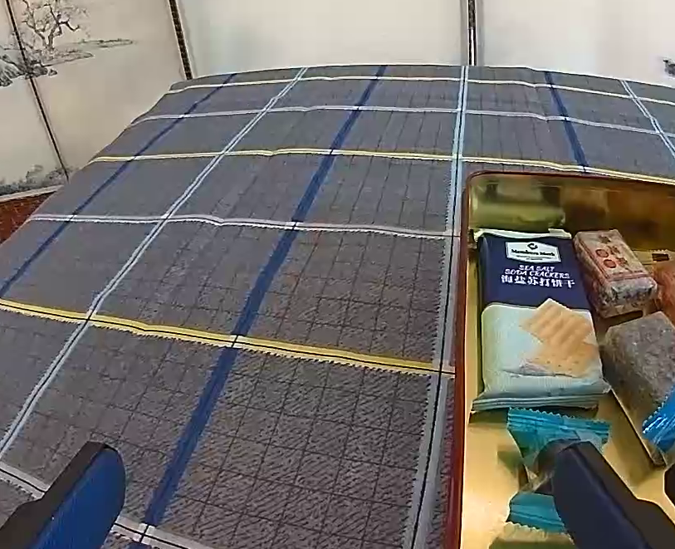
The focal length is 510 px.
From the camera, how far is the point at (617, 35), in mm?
643 mm

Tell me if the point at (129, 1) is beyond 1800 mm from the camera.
no

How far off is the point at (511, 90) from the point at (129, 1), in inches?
28.0 in

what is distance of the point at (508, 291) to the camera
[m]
0.241 m

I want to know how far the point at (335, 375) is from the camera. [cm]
23.6 cm

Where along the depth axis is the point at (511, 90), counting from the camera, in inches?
20.6 in

